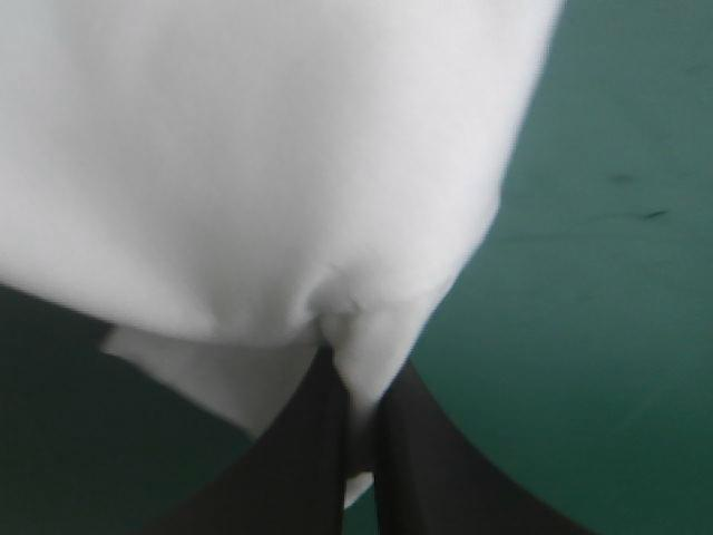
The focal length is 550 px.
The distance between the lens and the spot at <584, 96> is 13.9cm.
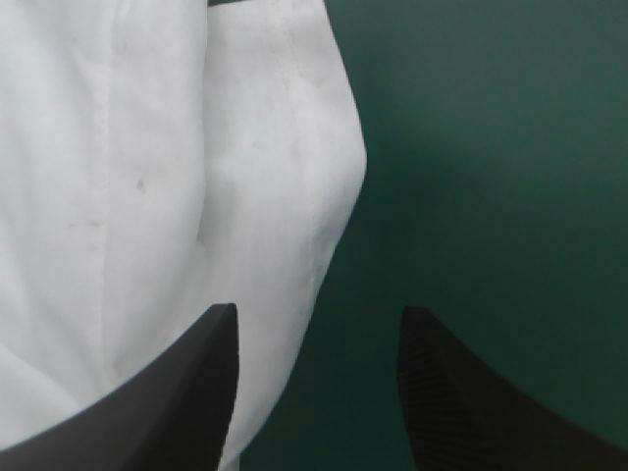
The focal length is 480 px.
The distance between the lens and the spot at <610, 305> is 18.0cm.
